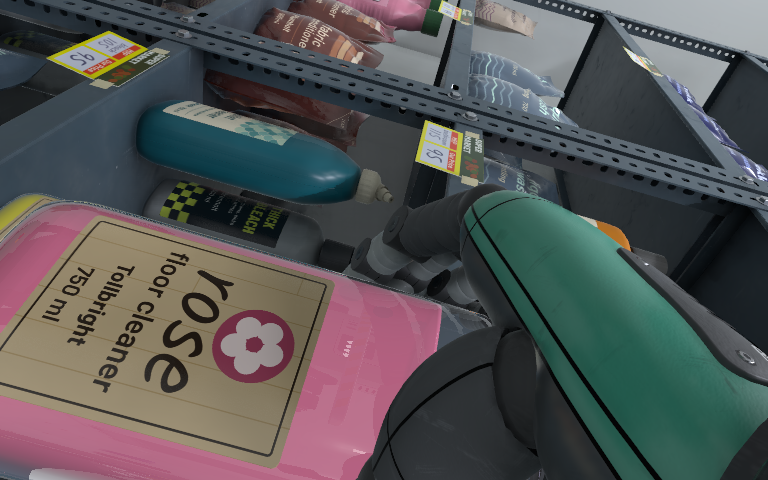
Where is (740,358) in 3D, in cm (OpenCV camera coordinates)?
(5.5, 1.8, 8.0)

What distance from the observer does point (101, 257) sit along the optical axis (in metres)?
0.173

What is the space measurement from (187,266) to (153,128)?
0.360 m

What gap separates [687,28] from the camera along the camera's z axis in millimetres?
1740

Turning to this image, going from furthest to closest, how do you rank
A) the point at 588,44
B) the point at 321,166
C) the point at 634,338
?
the point at 588,44
the point at 321,166
the point at 634,338

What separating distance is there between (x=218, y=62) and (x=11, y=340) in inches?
20.09

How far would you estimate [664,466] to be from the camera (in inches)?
2.68

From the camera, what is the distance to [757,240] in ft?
1.874

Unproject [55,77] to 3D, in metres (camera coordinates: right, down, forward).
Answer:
(-0.485, -0.240, 0.771)

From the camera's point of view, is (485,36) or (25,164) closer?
(25,164)

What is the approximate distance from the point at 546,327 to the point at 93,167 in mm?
453

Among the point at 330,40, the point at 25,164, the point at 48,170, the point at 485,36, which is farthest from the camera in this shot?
the point at 485,36

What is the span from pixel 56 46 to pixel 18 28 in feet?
0.295

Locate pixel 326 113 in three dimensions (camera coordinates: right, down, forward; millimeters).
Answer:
(-72, -158, 654)

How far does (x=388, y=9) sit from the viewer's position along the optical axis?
3.414ft

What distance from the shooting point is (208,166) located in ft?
1.623

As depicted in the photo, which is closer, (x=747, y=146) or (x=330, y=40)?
(x=330, y=40)

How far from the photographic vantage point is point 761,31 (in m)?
1.711

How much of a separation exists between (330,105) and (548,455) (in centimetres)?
62.1

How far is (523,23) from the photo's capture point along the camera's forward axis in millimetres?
1253

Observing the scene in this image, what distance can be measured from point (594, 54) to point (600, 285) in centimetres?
142.8

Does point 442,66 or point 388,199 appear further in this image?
point 442,66

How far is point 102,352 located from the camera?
15.4cm
